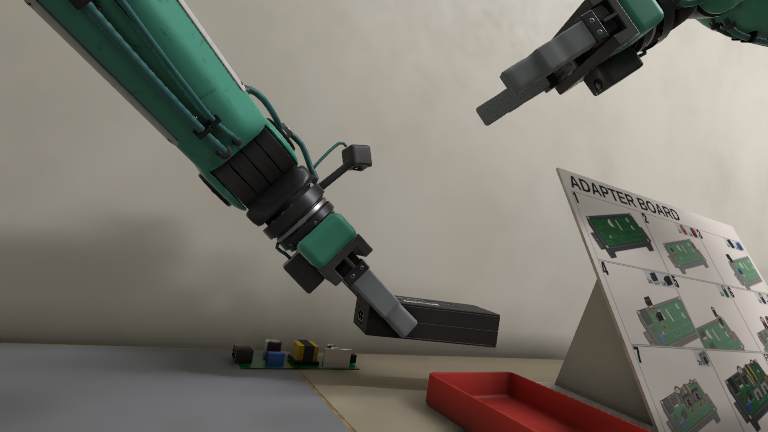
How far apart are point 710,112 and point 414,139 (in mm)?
821

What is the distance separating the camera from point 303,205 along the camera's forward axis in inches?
15.35

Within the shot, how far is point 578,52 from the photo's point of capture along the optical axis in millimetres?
335

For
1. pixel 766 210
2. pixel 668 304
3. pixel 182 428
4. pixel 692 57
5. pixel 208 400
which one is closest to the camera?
pixel 182 428

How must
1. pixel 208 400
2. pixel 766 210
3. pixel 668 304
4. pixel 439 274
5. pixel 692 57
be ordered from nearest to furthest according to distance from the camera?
pixel 208 400
pixel 668 304
pixel 439 274
pixel 692 57
pixel 766 210

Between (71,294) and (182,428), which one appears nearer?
(182,428)

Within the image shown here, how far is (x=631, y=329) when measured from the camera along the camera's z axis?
417 millimetres

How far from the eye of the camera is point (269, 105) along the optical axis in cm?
38.4

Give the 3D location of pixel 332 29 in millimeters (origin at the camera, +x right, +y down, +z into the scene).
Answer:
(-67, -242, 561)

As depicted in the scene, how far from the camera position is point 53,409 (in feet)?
0.936

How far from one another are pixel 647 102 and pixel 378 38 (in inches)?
24.52

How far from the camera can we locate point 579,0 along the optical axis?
78.6cm

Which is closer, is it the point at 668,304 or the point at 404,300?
the point at 404,300

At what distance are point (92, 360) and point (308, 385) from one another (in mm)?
193

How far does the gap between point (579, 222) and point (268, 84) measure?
393 mm

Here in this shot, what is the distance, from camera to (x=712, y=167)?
39.70 inches

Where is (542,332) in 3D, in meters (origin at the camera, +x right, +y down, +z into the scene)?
(0.274, 0.201, 0.746)

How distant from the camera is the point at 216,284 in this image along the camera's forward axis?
0.496 metres

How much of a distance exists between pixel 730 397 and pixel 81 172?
2.301 feet

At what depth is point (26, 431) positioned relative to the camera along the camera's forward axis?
0.254 m

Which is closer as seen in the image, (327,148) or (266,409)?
(266,409)

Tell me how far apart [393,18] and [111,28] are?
429 mm

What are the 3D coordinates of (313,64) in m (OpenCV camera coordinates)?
(-0.090, -0.193, 0.549)
